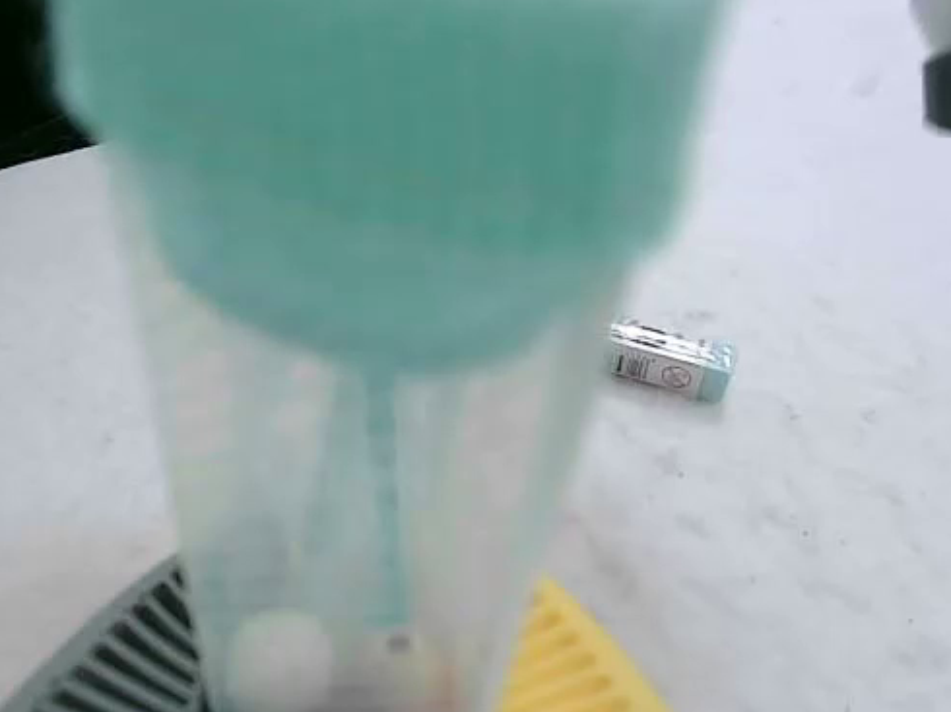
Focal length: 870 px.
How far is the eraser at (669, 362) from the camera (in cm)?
29.0
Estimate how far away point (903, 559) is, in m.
0.251
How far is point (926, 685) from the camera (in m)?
0.222
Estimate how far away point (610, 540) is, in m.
0.268
